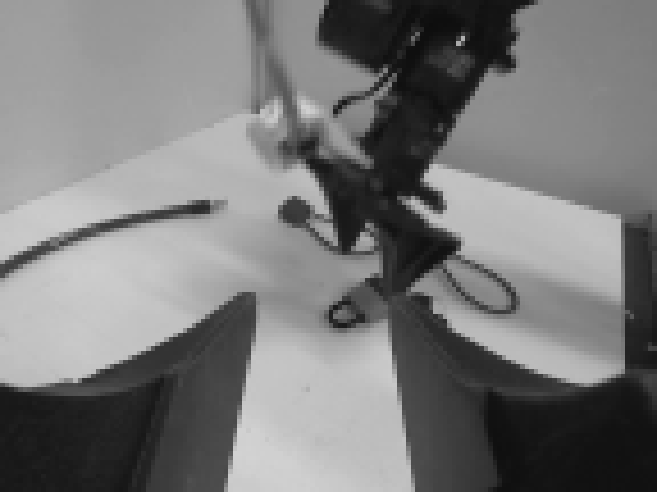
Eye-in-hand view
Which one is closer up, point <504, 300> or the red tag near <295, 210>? Point <504, 300>.
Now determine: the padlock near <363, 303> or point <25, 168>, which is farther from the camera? Point <25, 168>.
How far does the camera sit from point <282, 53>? About 785 millimetres.
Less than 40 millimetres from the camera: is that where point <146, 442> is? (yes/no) No.
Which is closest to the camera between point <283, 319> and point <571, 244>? Point <283, 319>.
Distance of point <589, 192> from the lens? About 638 millimetres.
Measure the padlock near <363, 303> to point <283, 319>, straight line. About 79 millimetres.
